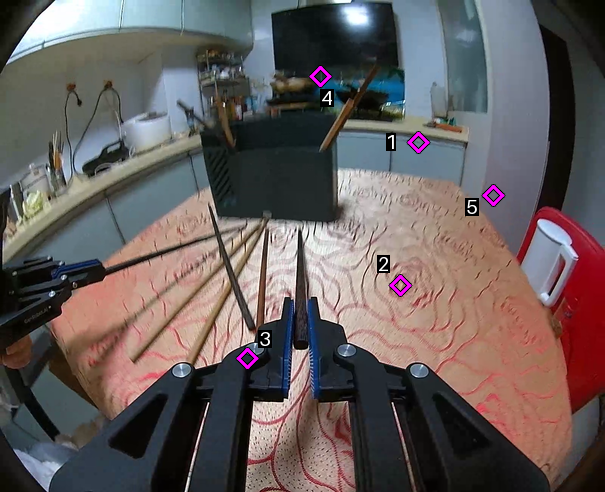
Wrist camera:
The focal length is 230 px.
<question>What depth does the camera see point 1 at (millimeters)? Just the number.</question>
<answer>923</answer>
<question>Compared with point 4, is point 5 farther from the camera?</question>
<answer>No.</answer>
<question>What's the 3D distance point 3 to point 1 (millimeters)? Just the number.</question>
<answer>1163</answer>
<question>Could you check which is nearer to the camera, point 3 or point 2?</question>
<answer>point 3</answer>
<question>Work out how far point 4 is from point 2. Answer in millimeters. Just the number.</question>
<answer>1675</answer>
